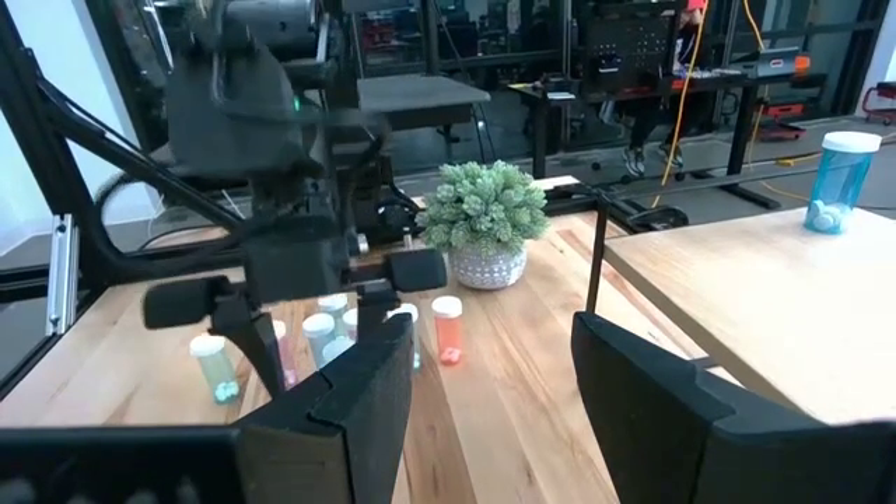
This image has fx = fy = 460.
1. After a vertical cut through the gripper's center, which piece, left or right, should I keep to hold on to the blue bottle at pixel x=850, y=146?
right
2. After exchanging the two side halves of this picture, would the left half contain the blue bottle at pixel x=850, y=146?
yes
